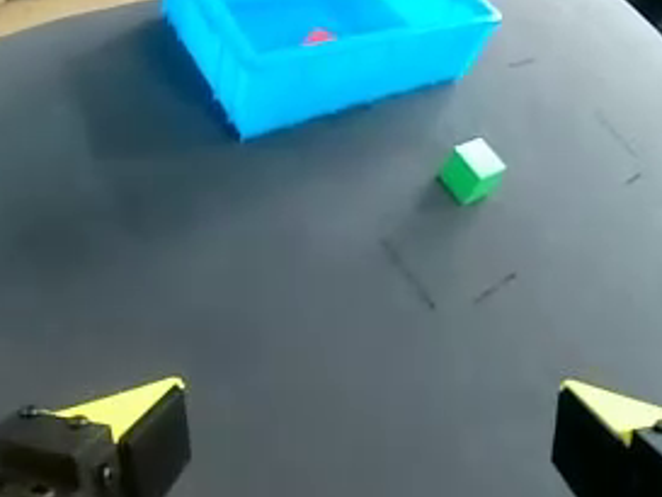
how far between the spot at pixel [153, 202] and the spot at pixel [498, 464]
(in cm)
About 24.4 centimetres apart.
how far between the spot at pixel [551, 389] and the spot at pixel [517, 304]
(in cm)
About 5.9 centimetres apart.
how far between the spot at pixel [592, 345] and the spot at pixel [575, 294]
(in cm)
About 3.9 centimetres apart.
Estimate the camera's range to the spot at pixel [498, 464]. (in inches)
About 9.9 inches.
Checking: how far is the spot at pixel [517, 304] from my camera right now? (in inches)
12.1 inches.
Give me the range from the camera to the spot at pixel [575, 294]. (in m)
It's 0.322 metres away.
